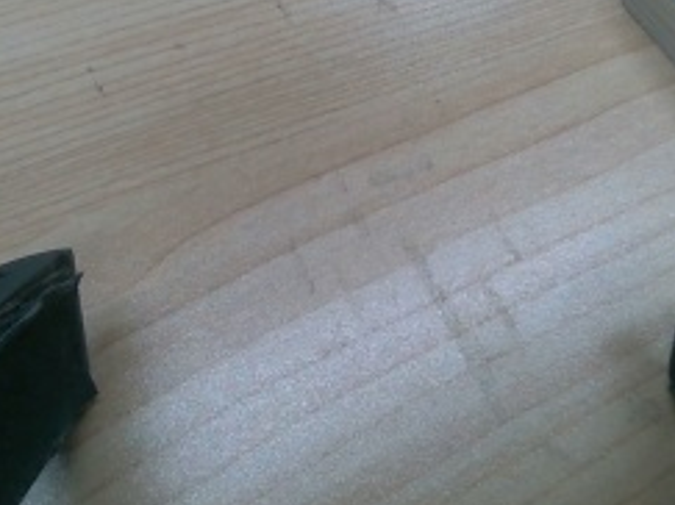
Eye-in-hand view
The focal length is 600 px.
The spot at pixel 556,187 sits 11.3 cm from the camera.
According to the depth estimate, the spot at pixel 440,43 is 12.7 cm from the camera.
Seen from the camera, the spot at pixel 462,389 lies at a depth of 9.7 cm.
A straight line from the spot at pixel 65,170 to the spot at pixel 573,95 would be 10.1 cm long.
